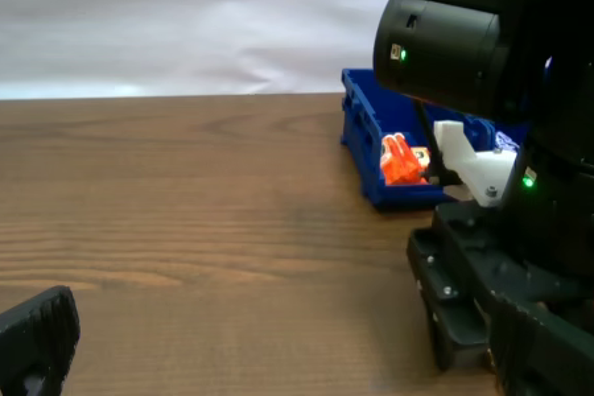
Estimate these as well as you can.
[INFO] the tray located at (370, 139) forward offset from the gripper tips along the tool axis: 289 millimetres
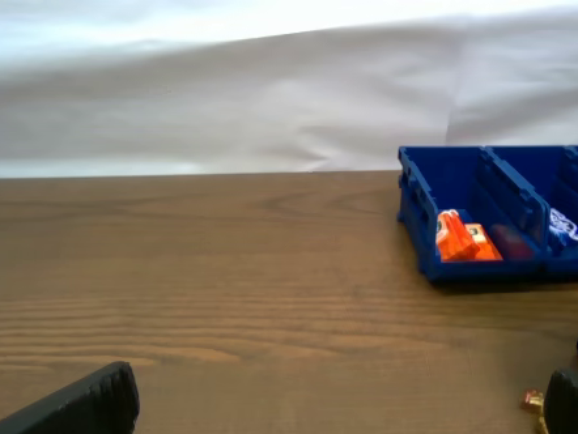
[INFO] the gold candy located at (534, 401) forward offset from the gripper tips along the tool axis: 139 millimetres
